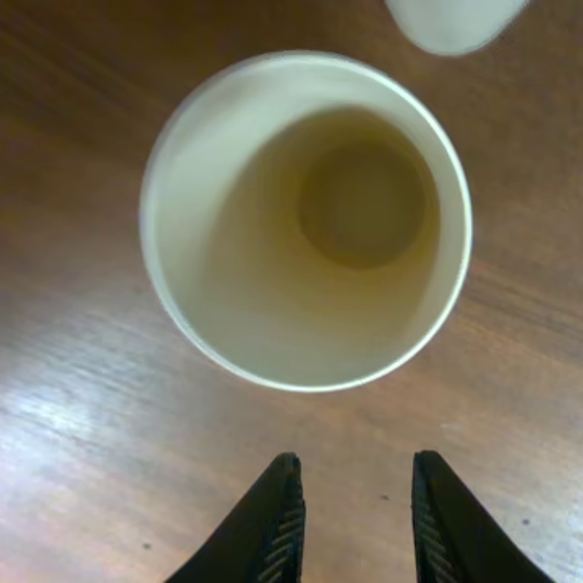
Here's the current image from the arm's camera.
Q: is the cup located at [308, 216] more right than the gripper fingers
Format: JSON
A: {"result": false}
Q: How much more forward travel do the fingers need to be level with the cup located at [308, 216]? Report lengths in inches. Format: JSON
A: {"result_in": 8.8}
